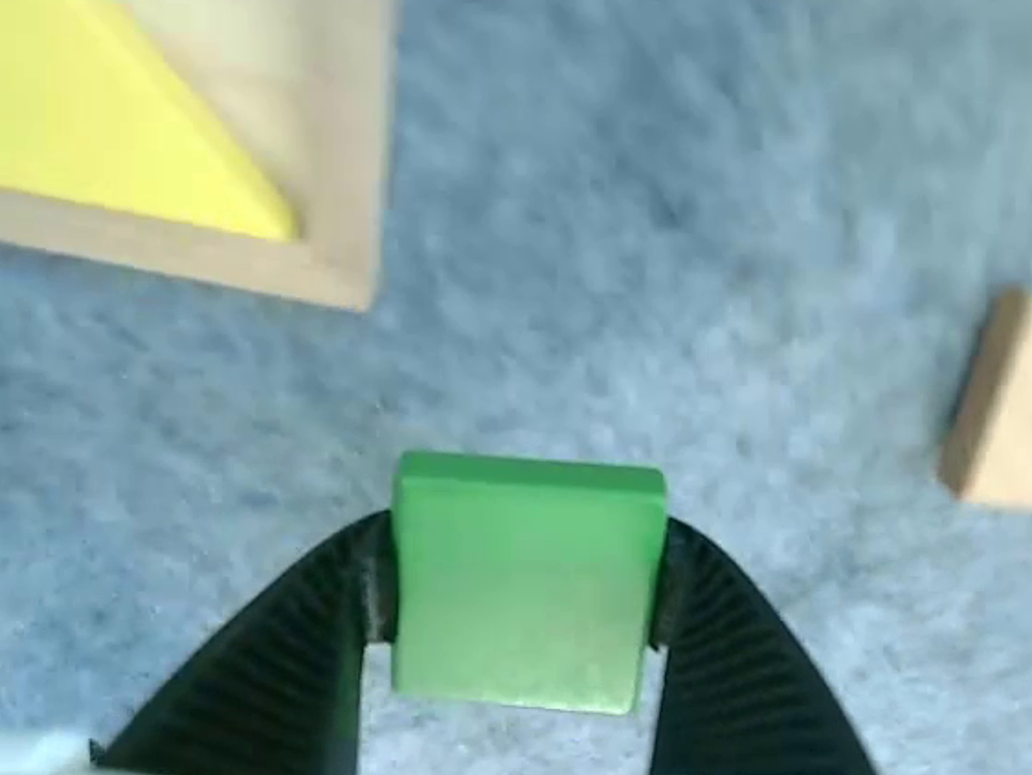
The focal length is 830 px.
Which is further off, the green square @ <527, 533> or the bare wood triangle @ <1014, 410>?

It's the bare wood triangle.

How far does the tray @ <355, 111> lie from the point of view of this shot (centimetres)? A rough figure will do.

I'd estimate 12 cm.

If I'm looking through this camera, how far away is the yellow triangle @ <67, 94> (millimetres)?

Its depth is about 122 mm.

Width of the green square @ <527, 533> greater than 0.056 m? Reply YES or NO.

NO.

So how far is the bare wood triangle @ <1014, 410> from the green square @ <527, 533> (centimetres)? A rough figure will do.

Looks like 8 cm.

